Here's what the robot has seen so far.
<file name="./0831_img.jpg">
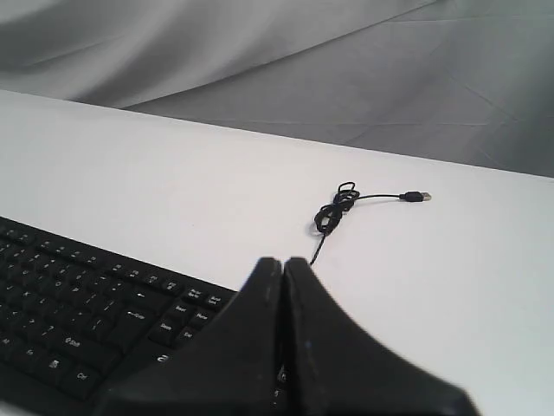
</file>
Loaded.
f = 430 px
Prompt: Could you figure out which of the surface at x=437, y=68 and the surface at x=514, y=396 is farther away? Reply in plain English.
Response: Seen from the camera, of the surface at x=437, y=68 and the surface at x=514, y=396 the further one is the surface at x=437, y=68.

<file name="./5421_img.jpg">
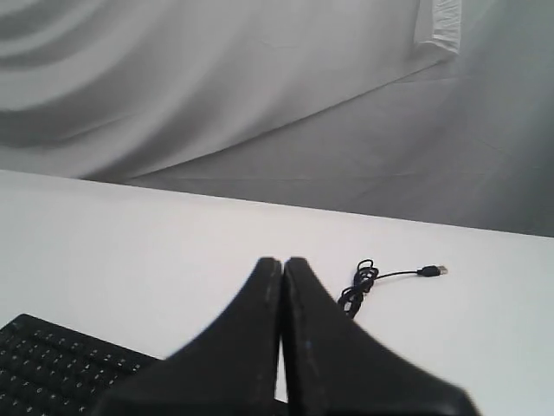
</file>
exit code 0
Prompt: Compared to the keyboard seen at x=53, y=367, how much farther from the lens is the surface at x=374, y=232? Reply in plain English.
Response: Relative to the camera, the surface at x=374, y=232 is deeper than the keyboard seen at x=53, y=367 by 21.8 centimeters.

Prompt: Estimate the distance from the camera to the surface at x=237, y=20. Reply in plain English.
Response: The picture puts the surface at x=237, y=20 at a depth of 89.1 centimeters.

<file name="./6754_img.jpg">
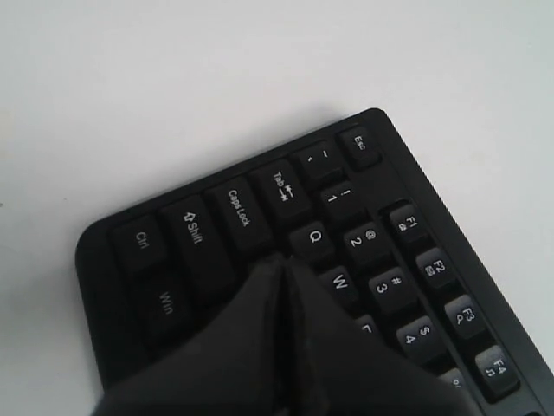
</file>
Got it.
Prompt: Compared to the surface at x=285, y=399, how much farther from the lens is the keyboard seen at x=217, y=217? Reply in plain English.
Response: Relative to the surface at x=285, y=399, the keyboard seen at x=217, y=217 is further back by 2.4 centimeters.

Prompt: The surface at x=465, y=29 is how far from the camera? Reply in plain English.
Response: Relative to the camera, the surface at x=465, y=29 sits at a depth of 23.1 centimeters.

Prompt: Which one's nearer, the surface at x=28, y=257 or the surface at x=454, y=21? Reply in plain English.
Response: Comparing the surface at x=28, y=257 with the surface at x=454, y=21, the nearer to the camera is the surface at x=28, y=257.

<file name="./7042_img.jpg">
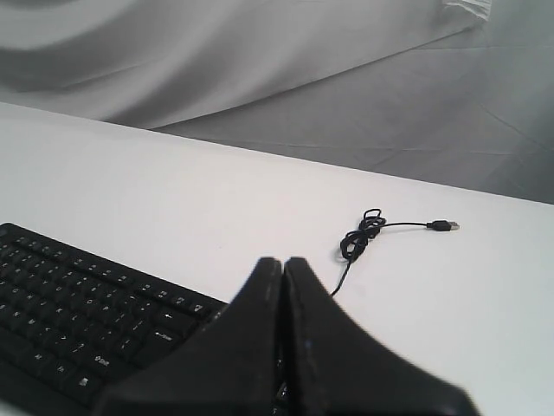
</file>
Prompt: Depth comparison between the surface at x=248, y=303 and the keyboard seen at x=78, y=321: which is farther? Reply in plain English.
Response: Of the surface at x=248, y=303 and the keyboard seen at x=78, y=321, the one sitting further away is the keyboard seen at x=78, y=321.

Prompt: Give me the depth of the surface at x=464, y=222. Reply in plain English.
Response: From the lens, the surface at x=464, y=222 is about 54.0 centimeters away.

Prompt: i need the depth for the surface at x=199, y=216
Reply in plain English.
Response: The z-distance from the camera to the surface at x=199, y=216 is 53.9 centimeters.

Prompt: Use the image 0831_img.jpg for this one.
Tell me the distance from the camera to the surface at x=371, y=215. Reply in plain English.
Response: In camera coordinates, the surface at x=371, y=215 has a depth of 49.8 centimeters.

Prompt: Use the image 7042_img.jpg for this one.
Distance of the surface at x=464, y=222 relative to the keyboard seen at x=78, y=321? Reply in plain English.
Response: A straight line from the keyboard seen at x=78, y=321 to the surface at x=464, y=222 would be 44.6 centimeters long.

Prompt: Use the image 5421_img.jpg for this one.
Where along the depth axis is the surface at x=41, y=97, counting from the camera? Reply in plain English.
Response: Measured from the camera, the surface at x=41, y=97 is 109.2 centimeters away.

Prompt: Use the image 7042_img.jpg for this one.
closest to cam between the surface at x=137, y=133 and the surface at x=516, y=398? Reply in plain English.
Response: Of the surface at x=516, y=398 and the surface at x=137, y=133, the one nearer the lens is the surface at x=516, y=398.

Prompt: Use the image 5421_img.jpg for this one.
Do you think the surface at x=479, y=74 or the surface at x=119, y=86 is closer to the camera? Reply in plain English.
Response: In the depth comparison of the surface at x=479, y=74 and the surface at x=119, y=86, the closer one is the surface at x=479, y=74.

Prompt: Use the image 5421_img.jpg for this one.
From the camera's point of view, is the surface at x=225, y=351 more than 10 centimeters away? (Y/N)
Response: N

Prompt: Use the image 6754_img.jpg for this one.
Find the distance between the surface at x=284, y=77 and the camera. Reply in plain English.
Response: Measured from the camera, the surface at x=284, y=77 is 21.1 centimeters away.

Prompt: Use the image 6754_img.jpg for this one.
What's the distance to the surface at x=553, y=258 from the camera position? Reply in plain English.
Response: The distance between the lens and the surface at x=553, y=258 is 18.7 centimeters.

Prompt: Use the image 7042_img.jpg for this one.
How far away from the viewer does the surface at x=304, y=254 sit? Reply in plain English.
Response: Looking through the camera, the surface at x=304, y=254 is about 47.2 centimeters away.

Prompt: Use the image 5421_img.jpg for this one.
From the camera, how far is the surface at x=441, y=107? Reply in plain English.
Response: Relative to the camera, the surface at x=441, y=107 sits at a depth of 90.4 centimeters.

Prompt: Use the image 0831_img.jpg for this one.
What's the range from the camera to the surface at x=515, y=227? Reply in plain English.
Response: The z-distance from the camera to the surface at x=515, y=227 is 48.3 centimeters.

